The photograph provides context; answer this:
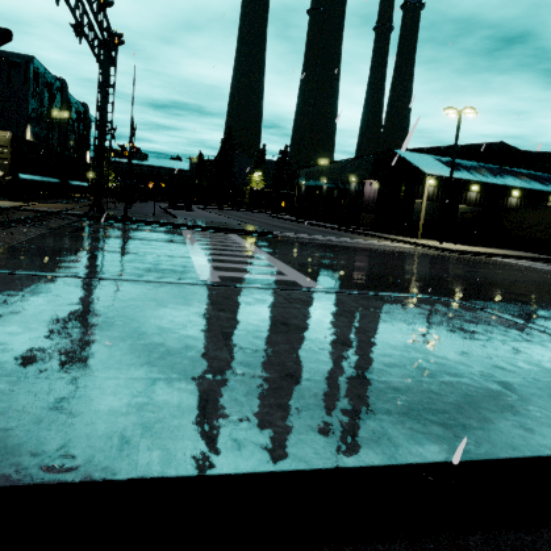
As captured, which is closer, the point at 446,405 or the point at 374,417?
the point at 374,417

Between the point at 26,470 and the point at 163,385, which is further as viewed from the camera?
the point at 163,385

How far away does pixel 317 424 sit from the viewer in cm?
301

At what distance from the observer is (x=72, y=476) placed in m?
2.21

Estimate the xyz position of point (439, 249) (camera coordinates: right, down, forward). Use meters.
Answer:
(10.77, -1.77, 27.47)

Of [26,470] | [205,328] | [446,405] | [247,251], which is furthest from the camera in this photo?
[247,251]

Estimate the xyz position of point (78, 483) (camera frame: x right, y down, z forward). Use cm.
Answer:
(-98, 103, 218)

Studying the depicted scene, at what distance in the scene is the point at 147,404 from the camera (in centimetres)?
301

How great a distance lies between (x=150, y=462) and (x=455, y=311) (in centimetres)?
635

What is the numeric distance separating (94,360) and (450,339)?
426cm

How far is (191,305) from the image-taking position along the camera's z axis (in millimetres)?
5787

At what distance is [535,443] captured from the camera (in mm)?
3078

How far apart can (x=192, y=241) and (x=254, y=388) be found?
45.1 ft

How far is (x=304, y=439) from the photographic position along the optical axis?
110 inches

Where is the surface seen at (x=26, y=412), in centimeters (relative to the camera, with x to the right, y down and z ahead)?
(-158, 86, 274)

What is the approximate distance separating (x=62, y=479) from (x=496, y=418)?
3.07 m

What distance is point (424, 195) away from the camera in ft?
112

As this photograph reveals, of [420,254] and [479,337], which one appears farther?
[420,254]

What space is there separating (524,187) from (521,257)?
467 inches

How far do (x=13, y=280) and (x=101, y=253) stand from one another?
5.21 metres

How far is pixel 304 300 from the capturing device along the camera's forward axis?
22.7 ft

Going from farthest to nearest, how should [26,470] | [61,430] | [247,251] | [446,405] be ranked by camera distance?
1. [247,251]
2. [446,405]
3. [61,430]
4. [26,470]

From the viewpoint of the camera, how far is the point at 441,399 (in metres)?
3.66
